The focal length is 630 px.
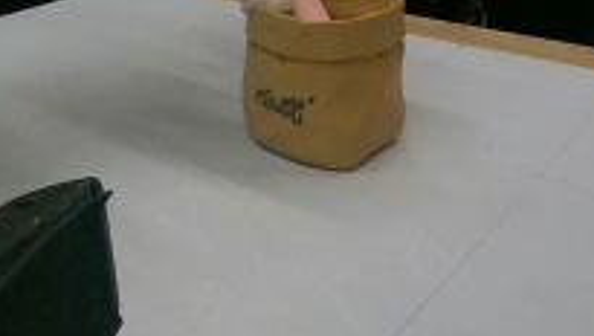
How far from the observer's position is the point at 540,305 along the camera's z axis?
219mm

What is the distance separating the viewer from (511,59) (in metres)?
0.430

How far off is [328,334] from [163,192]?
5.07 inches

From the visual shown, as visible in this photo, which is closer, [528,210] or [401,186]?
[528,210]

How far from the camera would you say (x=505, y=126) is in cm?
34.3

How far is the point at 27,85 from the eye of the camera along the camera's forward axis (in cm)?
45.0

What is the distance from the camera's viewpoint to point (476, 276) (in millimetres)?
237

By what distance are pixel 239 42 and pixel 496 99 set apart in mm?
215

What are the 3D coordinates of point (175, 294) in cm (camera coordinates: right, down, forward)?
(-4.5, 4.8, 24.7)

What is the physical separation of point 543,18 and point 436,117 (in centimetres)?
162.0

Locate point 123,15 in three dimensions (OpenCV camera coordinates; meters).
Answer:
(-0.150, -0.133, 0.577)

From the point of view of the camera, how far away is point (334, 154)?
1.010 ft

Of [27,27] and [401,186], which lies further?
[27,27]

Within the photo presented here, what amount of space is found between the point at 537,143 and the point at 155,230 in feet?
0.647

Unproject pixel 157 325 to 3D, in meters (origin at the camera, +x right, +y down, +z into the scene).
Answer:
(-0.049, 0.057, 0.232)

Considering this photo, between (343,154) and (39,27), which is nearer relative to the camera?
(343,154)

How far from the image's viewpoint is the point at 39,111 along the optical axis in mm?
410

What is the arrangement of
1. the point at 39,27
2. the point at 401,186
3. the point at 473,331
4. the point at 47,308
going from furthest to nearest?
the point at 39,27, the point at 401,186, the point at 473,331, the point at 47,308

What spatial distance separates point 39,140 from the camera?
0.373 m

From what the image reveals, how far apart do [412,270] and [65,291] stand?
18.4cm

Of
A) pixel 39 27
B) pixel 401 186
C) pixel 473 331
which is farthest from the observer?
pixel 39 27

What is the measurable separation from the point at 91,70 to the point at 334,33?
0.243 meters

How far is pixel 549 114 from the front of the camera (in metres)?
0.351
